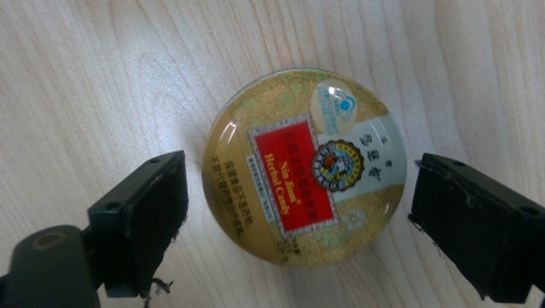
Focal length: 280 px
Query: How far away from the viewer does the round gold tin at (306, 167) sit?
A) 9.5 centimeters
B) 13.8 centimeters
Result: A)
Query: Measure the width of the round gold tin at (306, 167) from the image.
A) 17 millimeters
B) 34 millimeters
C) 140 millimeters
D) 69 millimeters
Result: D)
